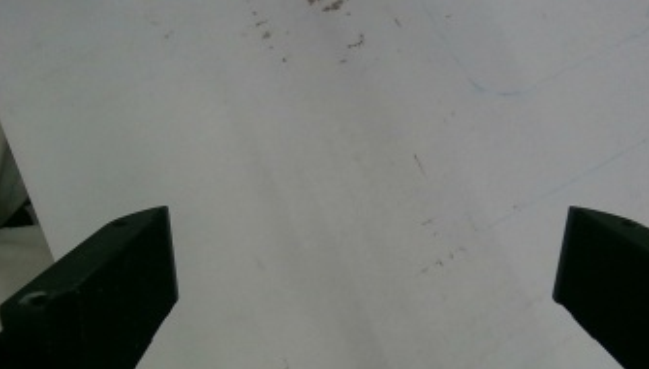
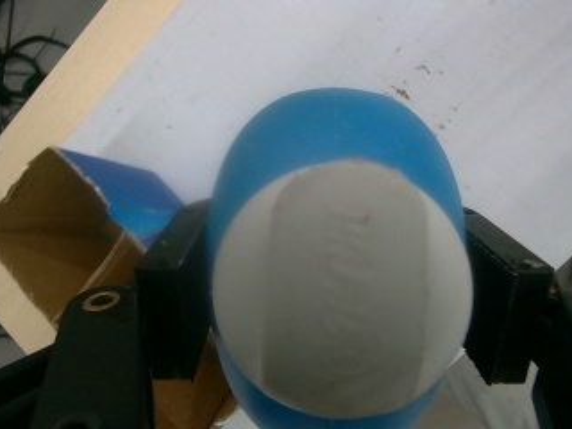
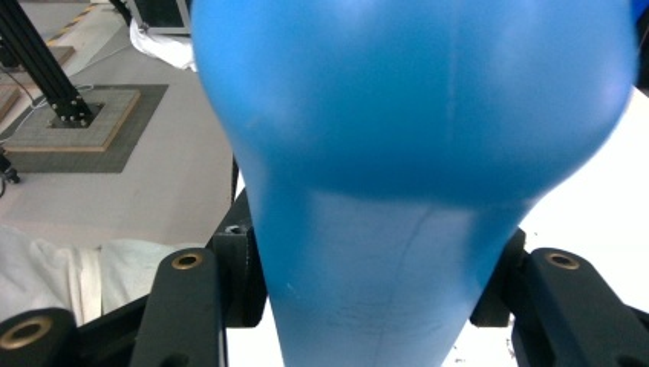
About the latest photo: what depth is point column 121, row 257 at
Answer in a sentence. Relative to the camera, point column 121, row 257 sits at a depth of 0.428 meters.
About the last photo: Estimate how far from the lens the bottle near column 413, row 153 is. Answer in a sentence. The z-distance from the camera to the bottle near column 413, row 153 is 0.040 meters.
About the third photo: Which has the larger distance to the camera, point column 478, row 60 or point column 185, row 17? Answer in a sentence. Seen from the camera, of point column 478, row 60 and point column 185, row 17 the further one is point column 185, row 17.
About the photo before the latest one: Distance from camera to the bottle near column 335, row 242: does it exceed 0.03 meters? Yes.
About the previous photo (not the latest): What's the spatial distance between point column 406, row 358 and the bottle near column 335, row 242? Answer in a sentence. The straight-line distance between point column 406, row 358 and the bottle near column 335, row 242 is 0.025 meters.
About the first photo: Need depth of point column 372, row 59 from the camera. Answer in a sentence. Along the camera's viewing axis, point column 372, row 59 is 0.304 meters out.
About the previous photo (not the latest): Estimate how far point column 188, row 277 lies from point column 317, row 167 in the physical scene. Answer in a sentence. The estimated distance from point column 188, row 277 to point column 317, row 167 is 0.035 meters.
